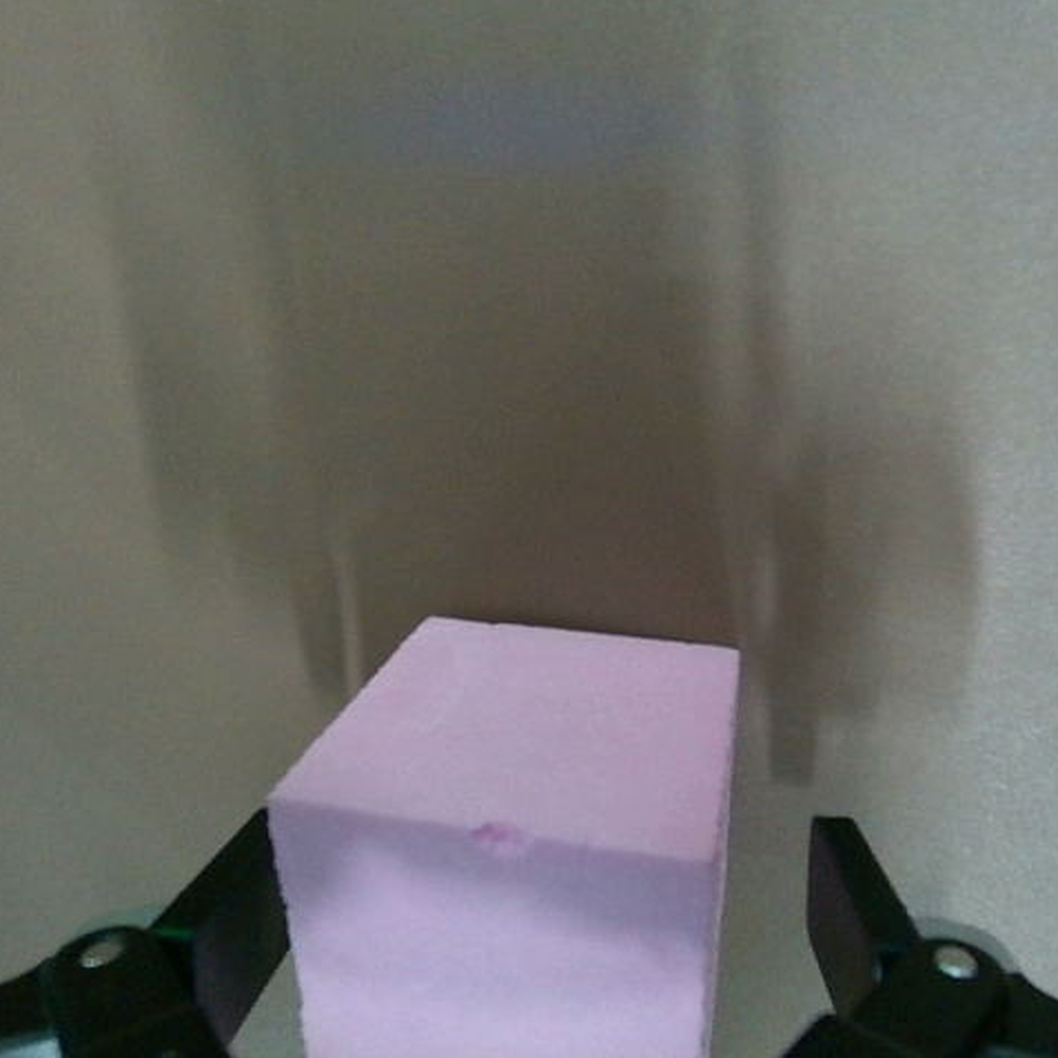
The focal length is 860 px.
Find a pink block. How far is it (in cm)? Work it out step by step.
Pixel: (500, 835)
Edges: (271, 831), (723, 861)
Span in the image = sqrt((723 - 271)^2 + (861 - 831)^2) = 453 px
Physical span: about 6.1 cm
Distance from the camera = focal length * physical span / span in the image = 860 * 6.1 / 453 = 11.6 cm
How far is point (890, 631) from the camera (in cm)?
15.1
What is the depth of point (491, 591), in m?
0.17
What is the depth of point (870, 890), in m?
0.12
